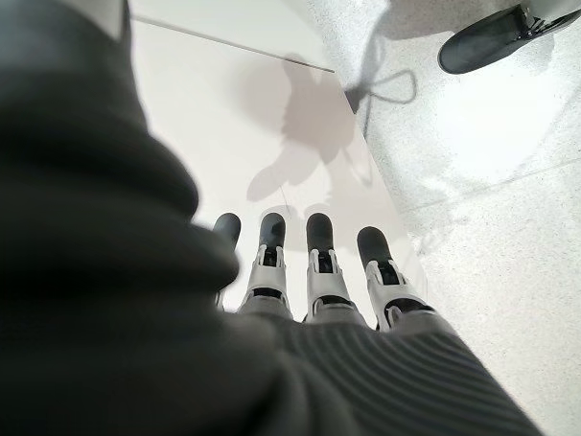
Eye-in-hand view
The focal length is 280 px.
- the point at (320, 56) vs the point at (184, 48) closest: the point at (184, 48)
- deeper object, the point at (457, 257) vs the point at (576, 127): the point at (457, 257)
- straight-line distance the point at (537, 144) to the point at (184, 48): 53.3 centimetres
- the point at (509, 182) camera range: 49.4 centimetres
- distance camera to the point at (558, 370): 53.8 centimetres
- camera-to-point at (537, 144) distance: 46.8 centimetres
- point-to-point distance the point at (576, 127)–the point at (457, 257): 25.8 centimetres
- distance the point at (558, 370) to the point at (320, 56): 68.5 centimetres
